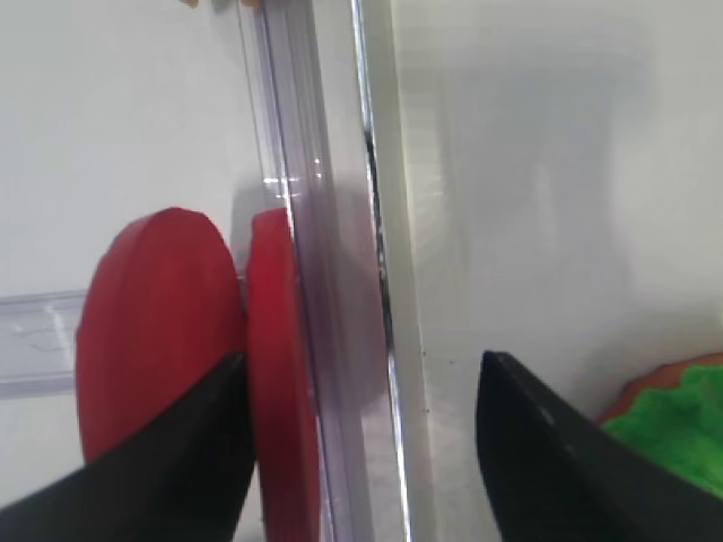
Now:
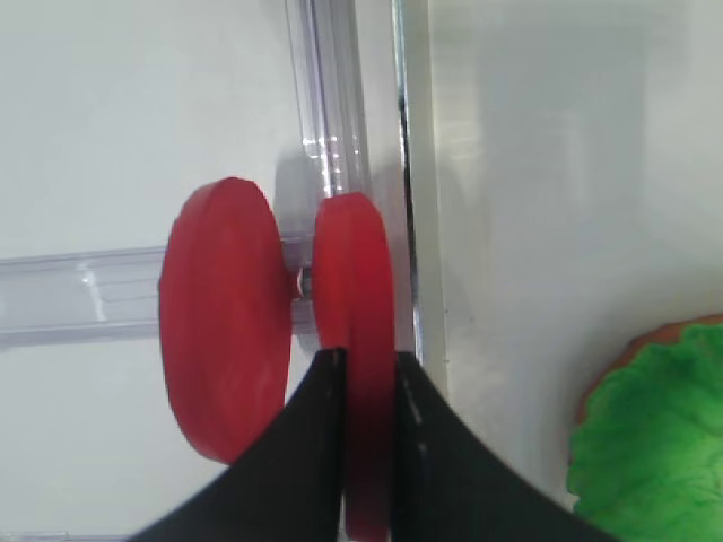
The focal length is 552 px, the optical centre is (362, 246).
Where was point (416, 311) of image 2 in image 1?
[391, 356]
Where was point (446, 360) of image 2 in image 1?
[426, 410]
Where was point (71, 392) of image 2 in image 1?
[4, 454]
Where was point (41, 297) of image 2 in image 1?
out of view
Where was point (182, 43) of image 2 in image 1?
[127, 64]
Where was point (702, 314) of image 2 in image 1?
[702, 353]
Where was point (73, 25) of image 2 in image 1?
[9, 46]
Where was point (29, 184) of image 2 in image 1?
out of view
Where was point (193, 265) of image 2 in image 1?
[113, 309]
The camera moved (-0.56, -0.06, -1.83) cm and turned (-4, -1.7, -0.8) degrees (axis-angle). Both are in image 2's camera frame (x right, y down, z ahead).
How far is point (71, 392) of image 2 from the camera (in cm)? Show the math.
In image 1: (4, 454)
Lens distortion: small
With the camera's turn undone = (4, 454) rotated by (4, 1.7, 0.8) degrees = (32, 403)
Parallax in x = 32 - 71 = -39 px
Pixels from centre = 32 - 362 = -330 px
Depth = (focal length × move right - pixels from centre × move ahead) / parallax = (552 × (-0.56) - (-330) × (-1.83)) / (-39) = (-309.12 - 603.9) / (-39) = -913.02 / (-39) = 23.4 cm
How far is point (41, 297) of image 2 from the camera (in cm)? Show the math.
In image 1: out of view, so can't triangulate
Depth ≈ 21.7 cm
